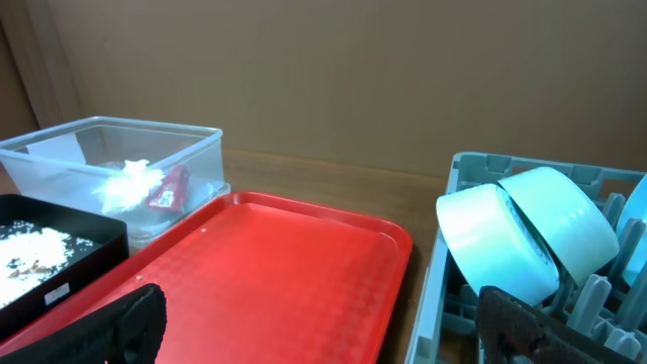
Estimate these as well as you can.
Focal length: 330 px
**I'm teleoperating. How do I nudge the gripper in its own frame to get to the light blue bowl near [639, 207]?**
0.324 m to the right; 0.091 m down; 0.221 m forward

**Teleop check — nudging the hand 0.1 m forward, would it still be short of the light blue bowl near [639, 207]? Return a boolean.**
True

